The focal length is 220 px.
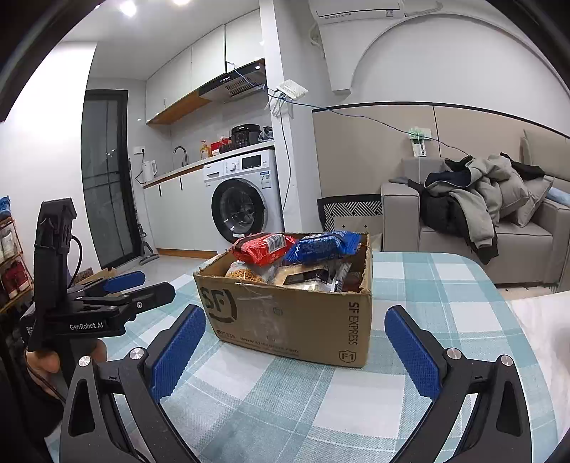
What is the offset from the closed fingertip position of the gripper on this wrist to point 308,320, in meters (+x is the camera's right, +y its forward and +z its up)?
(0.011, 0.070, -0.032)

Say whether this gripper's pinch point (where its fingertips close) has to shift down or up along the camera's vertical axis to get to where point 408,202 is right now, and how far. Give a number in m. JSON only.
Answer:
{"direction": "up", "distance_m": 0.245}

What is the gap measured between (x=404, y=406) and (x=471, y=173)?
120.1 centimetres

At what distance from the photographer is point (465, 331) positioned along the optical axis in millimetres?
208

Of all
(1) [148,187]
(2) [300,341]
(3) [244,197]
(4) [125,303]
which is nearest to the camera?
(4) [125,303]

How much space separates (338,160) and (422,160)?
690 mm

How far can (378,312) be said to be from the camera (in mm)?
293

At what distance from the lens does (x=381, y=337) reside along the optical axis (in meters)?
0.244

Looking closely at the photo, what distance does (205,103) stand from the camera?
1914 mm

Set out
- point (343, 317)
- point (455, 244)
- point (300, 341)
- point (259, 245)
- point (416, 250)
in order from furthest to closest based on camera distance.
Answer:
point (416, 250) → point (455, 244) → point (259, 245) → point (300, 341) → point (343, 317)

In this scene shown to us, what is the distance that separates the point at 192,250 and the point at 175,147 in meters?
1.447

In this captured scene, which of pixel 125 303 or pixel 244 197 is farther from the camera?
pixel 244 197

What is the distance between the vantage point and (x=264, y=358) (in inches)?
9.39

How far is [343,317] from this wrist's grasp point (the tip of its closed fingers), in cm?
7.4

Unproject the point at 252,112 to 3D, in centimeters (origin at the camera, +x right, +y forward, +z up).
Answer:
(-42.4, 181.4, 132.0)

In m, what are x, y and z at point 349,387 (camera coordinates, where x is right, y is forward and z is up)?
(0.054, 0.182, -0.140)

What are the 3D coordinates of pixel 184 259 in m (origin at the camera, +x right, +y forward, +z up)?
(-1.150, 2.061, -0.127)

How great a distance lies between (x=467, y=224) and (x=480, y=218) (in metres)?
0.077

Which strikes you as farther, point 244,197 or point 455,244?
point 244,197

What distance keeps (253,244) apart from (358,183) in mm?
1640

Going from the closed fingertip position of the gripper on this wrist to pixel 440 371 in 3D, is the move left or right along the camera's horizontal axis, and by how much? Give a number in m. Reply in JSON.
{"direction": "right", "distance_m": 0.049}

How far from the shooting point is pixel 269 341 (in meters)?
0.230

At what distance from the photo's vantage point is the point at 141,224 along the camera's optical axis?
2.102 meters

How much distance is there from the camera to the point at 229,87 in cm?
155.6

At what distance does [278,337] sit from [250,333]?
0.037 m

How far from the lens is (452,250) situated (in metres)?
0.875

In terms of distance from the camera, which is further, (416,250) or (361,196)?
(361,196)
